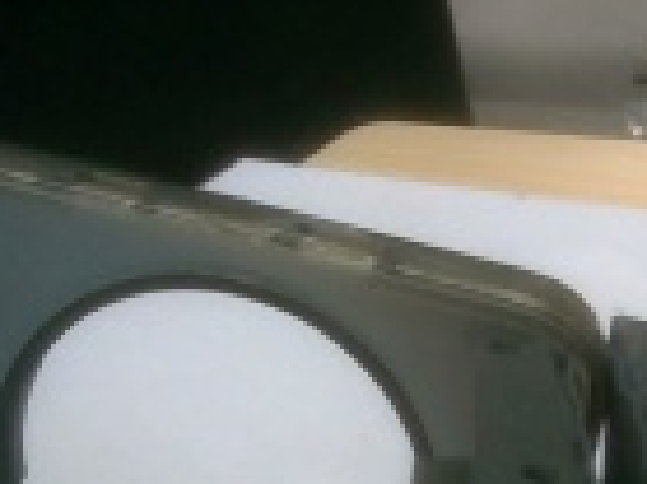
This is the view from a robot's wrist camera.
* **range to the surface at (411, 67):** 58 inches.
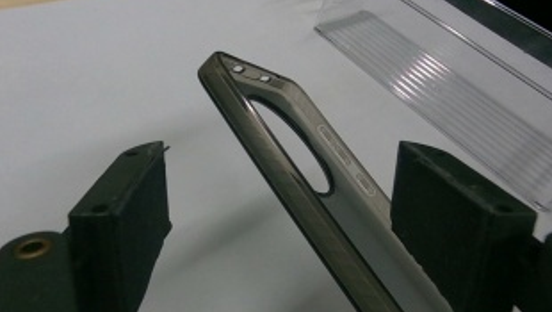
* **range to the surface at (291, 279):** 8 inches.
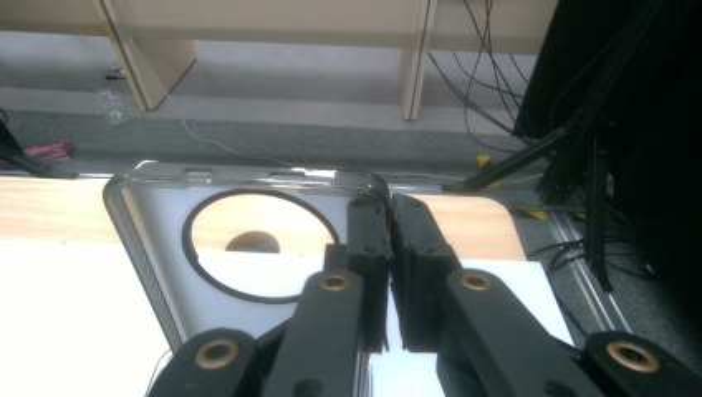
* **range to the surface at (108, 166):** 54 inches.
